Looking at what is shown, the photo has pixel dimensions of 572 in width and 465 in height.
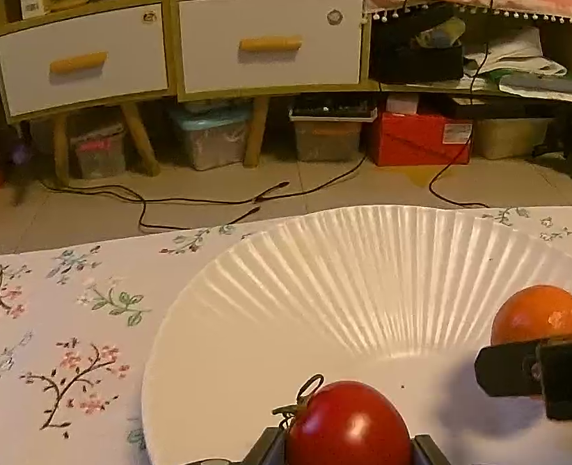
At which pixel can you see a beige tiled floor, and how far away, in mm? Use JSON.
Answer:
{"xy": [223, 190], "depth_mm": 1071}

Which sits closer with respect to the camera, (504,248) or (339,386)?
(339,386)

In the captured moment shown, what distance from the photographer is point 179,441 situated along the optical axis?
0.151 metres

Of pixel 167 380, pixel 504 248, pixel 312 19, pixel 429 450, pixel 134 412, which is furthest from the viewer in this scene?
pixel 312 19

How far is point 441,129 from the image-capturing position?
3.635ft

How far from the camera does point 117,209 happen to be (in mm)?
1034

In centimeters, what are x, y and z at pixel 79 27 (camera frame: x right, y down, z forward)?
(-41.5, -42.1, 92.6)

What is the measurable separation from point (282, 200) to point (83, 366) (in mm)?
820

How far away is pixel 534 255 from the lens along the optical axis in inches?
9.27

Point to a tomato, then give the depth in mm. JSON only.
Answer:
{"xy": [349, 440], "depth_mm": 127}

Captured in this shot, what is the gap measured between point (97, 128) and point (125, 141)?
0.256 ft

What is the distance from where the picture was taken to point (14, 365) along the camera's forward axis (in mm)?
231

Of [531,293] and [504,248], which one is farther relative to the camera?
[504,248]

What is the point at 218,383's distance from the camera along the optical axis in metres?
0.181

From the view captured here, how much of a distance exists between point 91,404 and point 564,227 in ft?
1.004

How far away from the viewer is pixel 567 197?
1.041m

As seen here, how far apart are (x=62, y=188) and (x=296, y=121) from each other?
0.551m

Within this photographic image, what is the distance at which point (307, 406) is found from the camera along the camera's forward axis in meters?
0.139

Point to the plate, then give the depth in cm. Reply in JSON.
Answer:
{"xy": [334, 273], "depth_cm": 23.8}

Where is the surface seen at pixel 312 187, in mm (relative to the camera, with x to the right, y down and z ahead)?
(54, -93, 1066)
